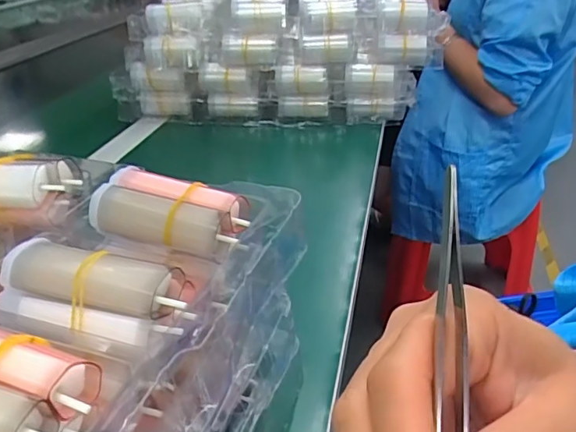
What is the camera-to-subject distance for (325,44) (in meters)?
0.642

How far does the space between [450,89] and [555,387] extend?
0.965 metres

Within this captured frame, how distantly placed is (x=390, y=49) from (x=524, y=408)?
568 millimetres

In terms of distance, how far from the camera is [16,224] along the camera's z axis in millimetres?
250

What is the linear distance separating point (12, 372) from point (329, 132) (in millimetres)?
552

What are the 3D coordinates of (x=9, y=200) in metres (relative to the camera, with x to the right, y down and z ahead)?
(-0.131, -0.007, 0.246)

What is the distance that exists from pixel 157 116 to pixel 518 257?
3.123 feet

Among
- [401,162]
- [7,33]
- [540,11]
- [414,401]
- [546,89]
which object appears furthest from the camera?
[7,33]

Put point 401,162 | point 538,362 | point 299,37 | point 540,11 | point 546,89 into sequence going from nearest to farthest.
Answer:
point 538,362 → point 299,37 → point 540,11 → point 546,89 → point 401,162

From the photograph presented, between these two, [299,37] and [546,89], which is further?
[546,89]

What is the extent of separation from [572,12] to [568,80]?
0.553 feet

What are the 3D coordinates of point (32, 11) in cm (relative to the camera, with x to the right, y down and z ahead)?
(-81.6, -65.5, 166.7)

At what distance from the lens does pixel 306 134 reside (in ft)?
2.194

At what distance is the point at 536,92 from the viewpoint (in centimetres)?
96.5

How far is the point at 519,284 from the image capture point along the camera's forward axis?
4.249ft

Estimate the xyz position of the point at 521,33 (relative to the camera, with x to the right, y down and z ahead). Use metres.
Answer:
(0.420, -0.328, 0.894)

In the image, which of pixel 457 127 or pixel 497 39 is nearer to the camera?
pixel 497 39

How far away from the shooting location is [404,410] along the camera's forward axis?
0.127 metres

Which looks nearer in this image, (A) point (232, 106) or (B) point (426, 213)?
(A) point (232, 106)

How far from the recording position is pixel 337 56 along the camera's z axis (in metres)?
0.649

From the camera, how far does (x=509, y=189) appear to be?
3.564ft

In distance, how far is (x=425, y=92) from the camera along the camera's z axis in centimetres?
104.5

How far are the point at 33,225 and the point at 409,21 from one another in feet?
1.740
